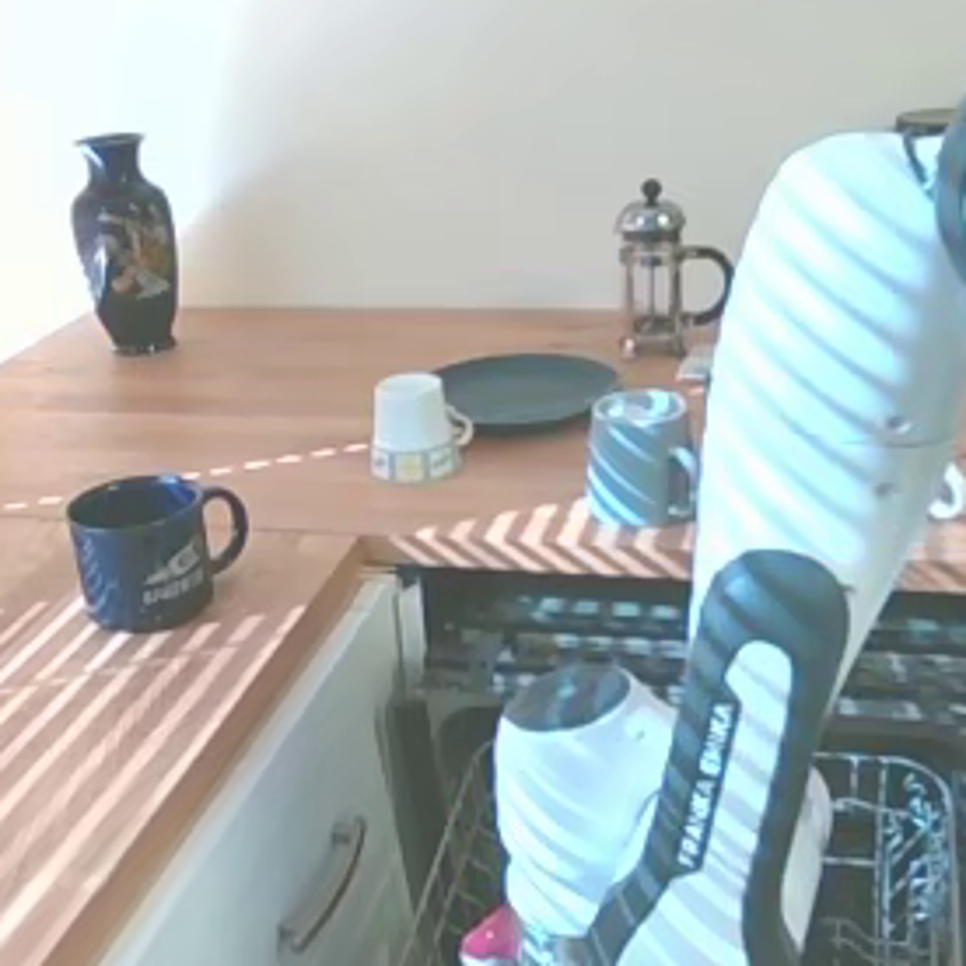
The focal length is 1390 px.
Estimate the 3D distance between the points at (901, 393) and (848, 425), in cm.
2.4
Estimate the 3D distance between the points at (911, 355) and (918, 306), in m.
0.020
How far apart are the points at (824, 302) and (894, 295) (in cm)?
2.7
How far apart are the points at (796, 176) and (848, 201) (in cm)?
3.2
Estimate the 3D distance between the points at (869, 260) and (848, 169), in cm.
3.9
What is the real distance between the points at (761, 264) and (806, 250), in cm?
2.7
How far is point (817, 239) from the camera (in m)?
0.563
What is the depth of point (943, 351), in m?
0.568
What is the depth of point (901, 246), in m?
0.550
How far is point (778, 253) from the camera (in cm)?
57.9
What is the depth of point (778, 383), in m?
0.586
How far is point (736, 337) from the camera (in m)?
0.608
